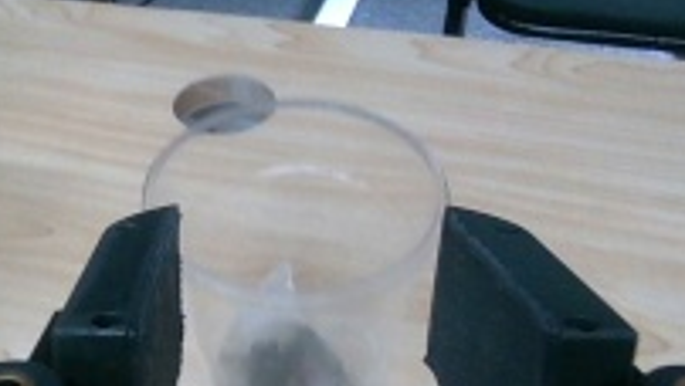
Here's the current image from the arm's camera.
measured depth of the small dark teabag at [289, 380]	17 centimetres.
point-to-point distance the small dark teabag at [289, 380]–point [591, 259]	16 centimetres.
point [466, 82] or point [500, 350] farther away	Point [466, 82].
3D distance between point [551, 150] and point [500, 350]	26 centimetres.
point [45, 62] compared to point [591, 259], nearer	Point [591, 259].
depth excess of point [551, 150] over point [493, 326]	25 centimetres.
